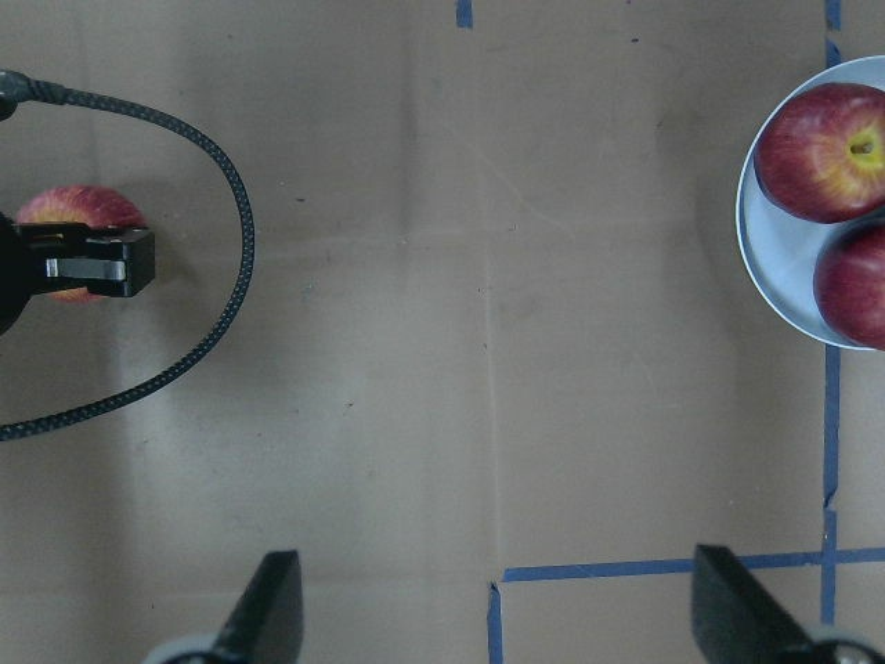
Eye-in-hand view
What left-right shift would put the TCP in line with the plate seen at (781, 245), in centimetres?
right by 20.6 centimetres

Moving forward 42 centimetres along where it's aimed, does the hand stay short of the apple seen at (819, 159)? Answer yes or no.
no

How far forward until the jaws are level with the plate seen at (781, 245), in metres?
roughly 0.268 metres

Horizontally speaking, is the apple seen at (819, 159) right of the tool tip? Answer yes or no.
yes

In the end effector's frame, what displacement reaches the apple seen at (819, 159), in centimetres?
right by 19.2 centimetres; up by 13.0 centimetres; forward by 20.7 centimetres

